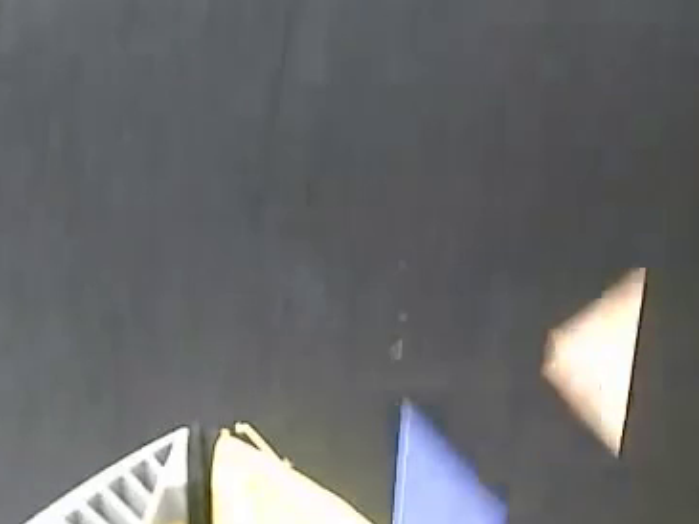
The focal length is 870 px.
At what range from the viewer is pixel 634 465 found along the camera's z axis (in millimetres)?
277

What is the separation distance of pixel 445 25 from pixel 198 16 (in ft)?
0.244

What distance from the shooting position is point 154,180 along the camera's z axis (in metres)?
0.267

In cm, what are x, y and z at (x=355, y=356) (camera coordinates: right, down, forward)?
(0.2, 2.9, 27.1)

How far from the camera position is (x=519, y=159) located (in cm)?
27.3

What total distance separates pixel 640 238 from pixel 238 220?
12.1 cm

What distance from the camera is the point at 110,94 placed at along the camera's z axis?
0.873ft

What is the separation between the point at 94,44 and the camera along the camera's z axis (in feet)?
0.871

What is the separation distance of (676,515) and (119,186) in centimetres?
20.0

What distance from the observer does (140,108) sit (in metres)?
0.267

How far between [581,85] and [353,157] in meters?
0.070

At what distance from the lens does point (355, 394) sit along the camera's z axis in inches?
10.70

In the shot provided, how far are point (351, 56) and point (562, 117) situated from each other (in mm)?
65

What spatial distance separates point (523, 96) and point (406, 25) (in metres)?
0.041

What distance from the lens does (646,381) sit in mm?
277

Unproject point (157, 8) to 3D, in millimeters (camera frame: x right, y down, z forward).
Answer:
(-58, -77, 266)

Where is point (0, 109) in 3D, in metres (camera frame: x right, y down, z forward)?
(-0.108, -0.048, 0.264)

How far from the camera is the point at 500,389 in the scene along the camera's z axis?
0.899 feet
